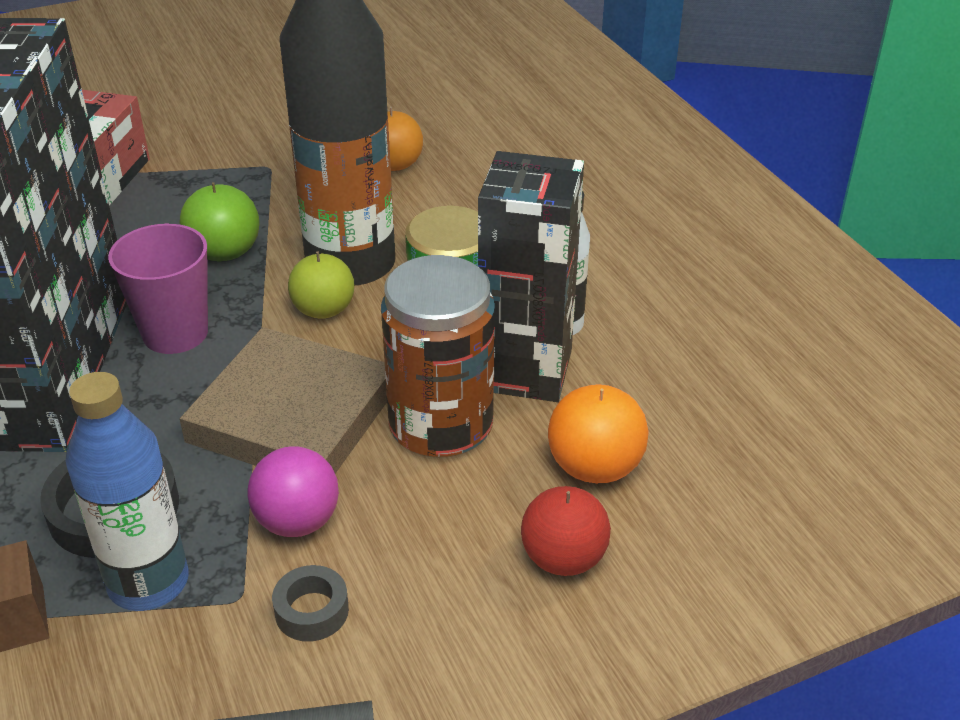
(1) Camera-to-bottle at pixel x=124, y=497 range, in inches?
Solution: Estimated at 30.2 inches.
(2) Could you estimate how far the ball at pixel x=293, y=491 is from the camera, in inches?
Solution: It's about 33.5 inches away.
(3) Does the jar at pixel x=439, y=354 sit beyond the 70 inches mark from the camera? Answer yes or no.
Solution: no
